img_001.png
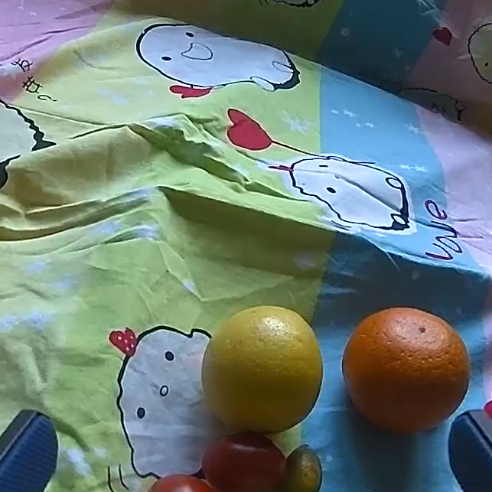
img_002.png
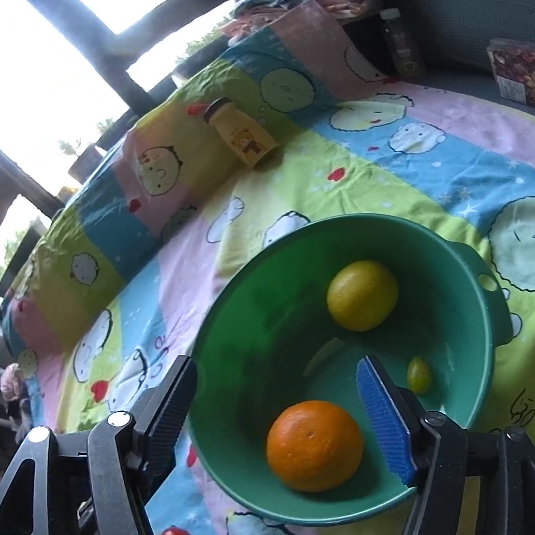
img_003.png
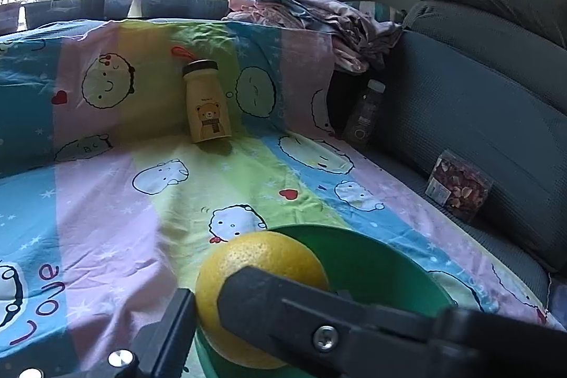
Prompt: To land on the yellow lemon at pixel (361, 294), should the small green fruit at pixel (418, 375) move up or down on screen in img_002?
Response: Up

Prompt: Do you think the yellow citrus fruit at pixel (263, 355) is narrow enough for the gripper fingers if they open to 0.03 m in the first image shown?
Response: Nope

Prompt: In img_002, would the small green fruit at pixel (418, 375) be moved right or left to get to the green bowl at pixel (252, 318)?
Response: Left

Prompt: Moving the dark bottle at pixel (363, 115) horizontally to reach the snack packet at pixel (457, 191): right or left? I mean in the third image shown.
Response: Right

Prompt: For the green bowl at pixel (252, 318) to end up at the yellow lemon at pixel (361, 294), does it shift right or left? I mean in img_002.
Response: Right

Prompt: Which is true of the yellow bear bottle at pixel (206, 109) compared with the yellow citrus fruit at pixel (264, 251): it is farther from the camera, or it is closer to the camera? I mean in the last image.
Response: Farther

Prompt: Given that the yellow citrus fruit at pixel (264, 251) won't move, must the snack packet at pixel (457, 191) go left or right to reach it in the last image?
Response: Left

